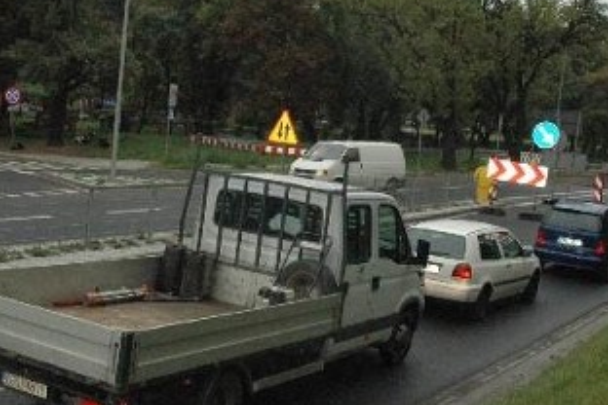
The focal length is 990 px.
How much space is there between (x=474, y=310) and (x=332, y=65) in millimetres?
42807

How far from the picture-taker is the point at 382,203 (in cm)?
1062

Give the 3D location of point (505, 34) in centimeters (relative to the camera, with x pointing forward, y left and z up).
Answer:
(5616, -1138, 953)

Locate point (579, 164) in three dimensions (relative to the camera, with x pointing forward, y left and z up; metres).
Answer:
(61.94, -16.95, 2.38)

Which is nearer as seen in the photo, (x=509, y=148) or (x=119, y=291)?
(x=119, y=291)

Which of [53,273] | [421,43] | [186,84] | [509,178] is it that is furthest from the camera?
[186,84]

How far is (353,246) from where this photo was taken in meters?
10.0

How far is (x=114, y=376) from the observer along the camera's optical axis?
262 inches

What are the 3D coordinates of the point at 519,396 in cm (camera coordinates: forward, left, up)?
(924, -195, -175)

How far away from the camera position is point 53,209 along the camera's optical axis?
23714mm

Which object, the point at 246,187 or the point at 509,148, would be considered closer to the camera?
the point at 246,187

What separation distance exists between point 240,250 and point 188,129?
5613cm

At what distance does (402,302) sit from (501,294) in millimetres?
5089

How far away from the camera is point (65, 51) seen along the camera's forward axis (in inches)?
1688

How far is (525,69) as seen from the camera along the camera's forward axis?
60182 mm

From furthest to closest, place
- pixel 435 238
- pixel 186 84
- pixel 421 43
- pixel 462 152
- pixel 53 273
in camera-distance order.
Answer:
pixel 462 152, pixel 186 84, pixel 421 43, pixel 435 238, pixel 53 273

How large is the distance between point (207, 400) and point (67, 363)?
4.43 ft

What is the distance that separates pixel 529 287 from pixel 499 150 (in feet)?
208

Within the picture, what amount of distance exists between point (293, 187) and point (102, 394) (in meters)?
3.67

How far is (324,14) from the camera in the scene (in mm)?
57391

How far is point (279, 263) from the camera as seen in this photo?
10.0m

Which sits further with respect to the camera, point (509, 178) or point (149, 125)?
point (149, 125)

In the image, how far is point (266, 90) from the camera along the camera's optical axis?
179ft
